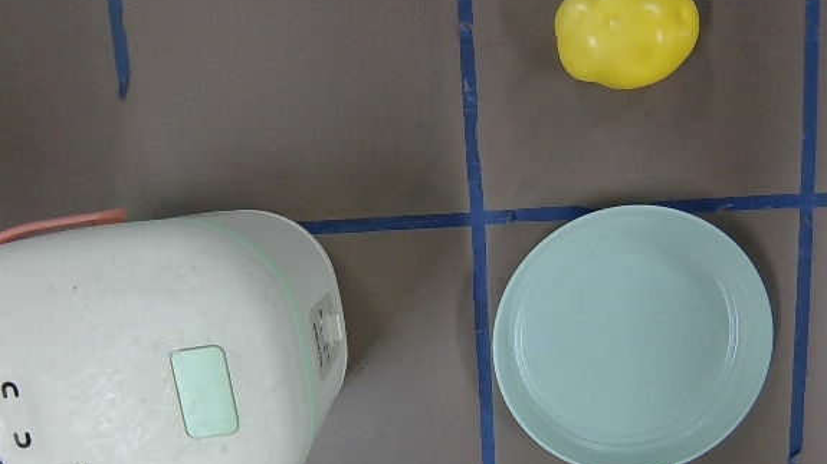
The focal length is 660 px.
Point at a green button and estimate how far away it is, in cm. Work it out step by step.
Position in the image: (199, 368)
Edge pixels: (196, 348), (213, 435)
Size in pixels = sqrt((213 - 196)**2 + (435 - 348)**2) = 89 px
True size ~ 4.4 cm
Depth = focal length * true size / size in pixels = 660 * 4.4 / 89 = 32.6 cm
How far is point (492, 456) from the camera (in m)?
0.524
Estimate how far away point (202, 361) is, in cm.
31.7
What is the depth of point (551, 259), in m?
0.476
